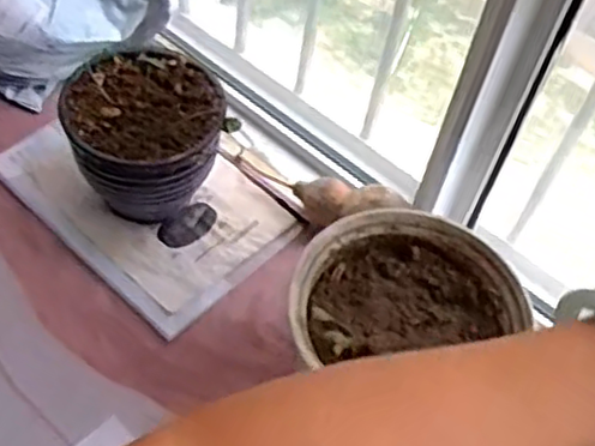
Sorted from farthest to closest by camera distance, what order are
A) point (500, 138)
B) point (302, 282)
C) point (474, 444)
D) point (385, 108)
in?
point (385, 108), point (500, 138), point (302, 282), point (474, 444)

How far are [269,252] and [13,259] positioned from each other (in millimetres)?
305

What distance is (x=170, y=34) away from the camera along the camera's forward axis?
1.124m

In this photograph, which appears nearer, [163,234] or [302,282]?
[302,282]

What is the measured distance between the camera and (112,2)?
1.078 metres

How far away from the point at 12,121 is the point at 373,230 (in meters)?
0.543

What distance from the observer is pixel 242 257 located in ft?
3.184

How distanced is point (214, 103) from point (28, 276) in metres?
0.295

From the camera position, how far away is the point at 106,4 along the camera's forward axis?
1.081 m

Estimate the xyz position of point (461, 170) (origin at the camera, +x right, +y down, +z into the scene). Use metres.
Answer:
(0.172, -0.055, 0.852)

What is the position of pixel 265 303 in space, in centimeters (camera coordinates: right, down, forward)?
(-3.8, 9.7, 95.5)

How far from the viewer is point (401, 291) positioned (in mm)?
793

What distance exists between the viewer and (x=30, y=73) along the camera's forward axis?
1.061 meters

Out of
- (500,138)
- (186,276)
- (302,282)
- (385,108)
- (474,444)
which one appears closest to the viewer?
(474,444)

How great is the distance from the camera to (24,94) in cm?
107.6

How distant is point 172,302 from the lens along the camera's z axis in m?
0.909

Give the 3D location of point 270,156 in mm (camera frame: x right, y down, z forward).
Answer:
(-37, -90, 1080)

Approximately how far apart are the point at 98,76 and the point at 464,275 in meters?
0.459

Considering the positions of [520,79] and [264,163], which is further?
[264,163]

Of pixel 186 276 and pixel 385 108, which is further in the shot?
pixel 385 108

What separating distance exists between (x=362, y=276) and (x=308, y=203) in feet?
0.664

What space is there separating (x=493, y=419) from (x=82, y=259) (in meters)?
0.711

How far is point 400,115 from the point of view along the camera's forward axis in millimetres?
1064
